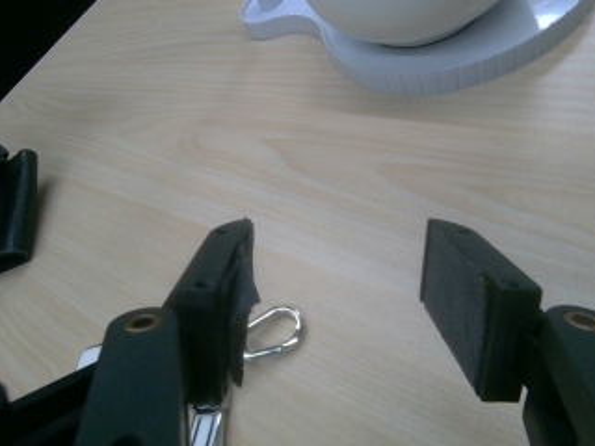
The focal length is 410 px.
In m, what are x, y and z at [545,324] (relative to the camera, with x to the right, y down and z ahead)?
(0.042, 0.017, 0.068)

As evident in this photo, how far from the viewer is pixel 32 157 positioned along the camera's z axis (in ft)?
1.164

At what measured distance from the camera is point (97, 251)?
0.277 meters

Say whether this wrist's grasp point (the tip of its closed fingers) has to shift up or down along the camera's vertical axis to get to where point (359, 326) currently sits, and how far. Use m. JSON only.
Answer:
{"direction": "down", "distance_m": 0.038}

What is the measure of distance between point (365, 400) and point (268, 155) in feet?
0.516

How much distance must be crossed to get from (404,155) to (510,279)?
0.151m

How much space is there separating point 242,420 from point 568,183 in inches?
6.82

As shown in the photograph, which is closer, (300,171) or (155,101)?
(300,171)

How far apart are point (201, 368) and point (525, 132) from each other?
0.614ft

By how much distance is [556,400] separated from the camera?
6.4 centimetres

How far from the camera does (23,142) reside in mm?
419

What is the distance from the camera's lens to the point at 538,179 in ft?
0.581

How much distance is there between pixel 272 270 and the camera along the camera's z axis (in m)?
0.210

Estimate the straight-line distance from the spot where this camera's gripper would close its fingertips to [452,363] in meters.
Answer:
0.079

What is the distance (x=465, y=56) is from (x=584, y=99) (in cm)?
6.1

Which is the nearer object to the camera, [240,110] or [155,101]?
[240,110]

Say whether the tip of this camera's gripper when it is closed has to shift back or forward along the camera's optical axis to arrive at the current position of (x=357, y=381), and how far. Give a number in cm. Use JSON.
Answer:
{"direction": "forward", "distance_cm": 5.1}

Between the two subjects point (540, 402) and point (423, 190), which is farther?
point (423, 190)

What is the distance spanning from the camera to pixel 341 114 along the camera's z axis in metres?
0.251

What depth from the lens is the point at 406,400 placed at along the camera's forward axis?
15.2cm

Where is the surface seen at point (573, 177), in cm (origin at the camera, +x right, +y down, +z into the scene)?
(11.8, -2.0, 17.1)

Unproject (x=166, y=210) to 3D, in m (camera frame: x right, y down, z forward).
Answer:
(-0.087, -0.008, 0.271)

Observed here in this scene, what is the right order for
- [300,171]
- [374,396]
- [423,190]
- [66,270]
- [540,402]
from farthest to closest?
[66,270] → [300,171] → [423,190] → [374,396] → [540,402]

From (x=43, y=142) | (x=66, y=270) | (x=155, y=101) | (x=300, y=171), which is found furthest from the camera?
(x=43, y=142)

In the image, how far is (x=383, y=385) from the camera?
15.9cm

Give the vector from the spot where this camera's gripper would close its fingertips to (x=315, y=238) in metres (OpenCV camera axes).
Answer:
(-0.001, 0.002, 0.097)

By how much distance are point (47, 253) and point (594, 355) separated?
1.092 feet
